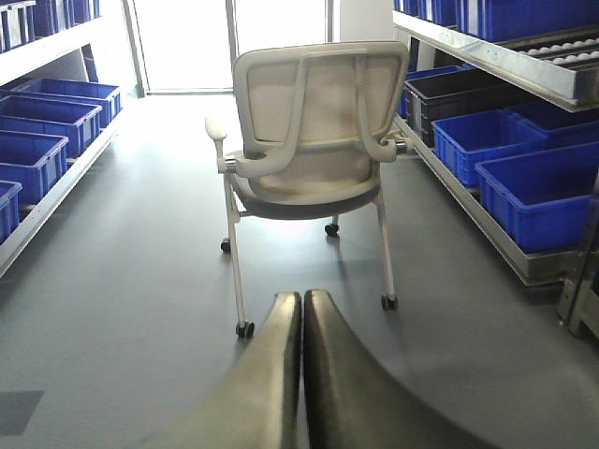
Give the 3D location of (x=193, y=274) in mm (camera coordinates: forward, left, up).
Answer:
(1761, 395, -247)

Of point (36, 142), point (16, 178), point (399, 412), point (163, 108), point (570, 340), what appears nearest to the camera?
point (399, 412)

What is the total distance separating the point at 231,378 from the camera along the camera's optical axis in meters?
0.080

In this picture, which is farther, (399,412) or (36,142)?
(36,142)

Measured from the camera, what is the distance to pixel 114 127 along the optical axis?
109.56 inches

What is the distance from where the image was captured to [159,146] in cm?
300.8

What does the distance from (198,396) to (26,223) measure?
966 millimetres

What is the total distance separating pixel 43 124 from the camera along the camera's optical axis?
7.152 feet

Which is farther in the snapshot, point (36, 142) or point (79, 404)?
point (36, 142)

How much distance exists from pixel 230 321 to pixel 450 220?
1.078 metres

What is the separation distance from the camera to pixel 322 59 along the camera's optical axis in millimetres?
1063

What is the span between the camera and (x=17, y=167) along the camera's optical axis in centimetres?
174.5

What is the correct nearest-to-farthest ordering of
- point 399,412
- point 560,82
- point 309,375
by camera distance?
point 399,412, point 309,375, point 560,82

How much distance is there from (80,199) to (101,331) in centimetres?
108.1

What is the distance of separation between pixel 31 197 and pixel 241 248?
32.65 inches

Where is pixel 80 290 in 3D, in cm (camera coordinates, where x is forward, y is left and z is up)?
(170.3, 78.8, -29.5)

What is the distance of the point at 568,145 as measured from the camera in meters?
1.748

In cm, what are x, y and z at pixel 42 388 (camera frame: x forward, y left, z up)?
(130.6, 71.0, -50.1)

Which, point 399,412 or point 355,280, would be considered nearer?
point 399,412

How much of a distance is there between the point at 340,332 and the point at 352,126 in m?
1.134

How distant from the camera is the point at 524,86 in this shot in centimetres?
135.9

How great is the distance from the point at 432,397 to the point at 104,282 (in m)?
1.213

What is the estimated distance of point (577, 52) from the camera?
1325 millimetres
